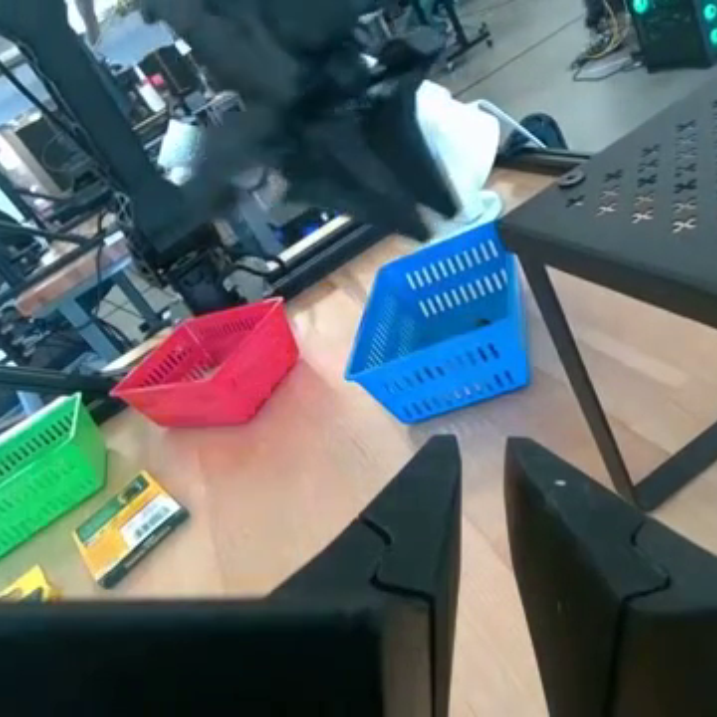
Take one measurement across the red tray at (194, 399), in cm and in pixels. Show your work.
True size ≈ 16.8 cm
Opposite edges: (115, 395), (297, 351)
Apparent size = √((297 − 115)² + (395 − 351)²) = 187 px
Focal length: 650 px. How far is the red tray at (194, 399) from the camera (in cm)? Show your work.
Depth = focal length × true size ÷ apparent size = 650 × 16.8 ÷ 187 = 58.4 cm
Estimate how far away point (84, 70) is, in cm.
55.6
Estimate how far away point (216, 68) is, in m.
0.318
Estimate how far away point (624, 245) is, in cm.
17.1
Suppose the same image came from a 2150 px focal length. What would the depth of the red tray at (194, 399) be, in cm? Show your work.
Depth = focal length × true size ÷ apparent size = 2150 × 16.8 ÷ 187 = 193.2 cm
